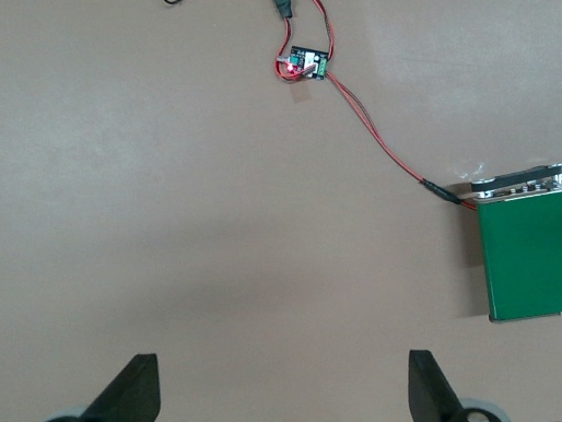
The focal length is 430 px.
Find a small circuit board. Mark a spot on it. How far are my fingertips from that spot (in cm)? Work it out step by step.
Where the fingertips would meet: at (286, 361), depth ≈ 16.4 cm
Small circuit board: at (303, 57), depth ≈ 54.4 cm
Forward = object depth − fingertip depth = 54.4 − 16.4 = 38.0 cm
Right of the fingertips ≈ -0.2 cm
Down from the fingertips ≈ -24.8 cm
Distance = √(forward² + right² + down²) = √(38.0² + (-0.2)² + (-24.8)²) = 45.4 cm
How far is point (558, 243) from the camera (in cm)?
49.9
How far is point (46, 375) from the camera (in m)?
0.654
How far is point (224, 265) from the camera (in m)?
0.606
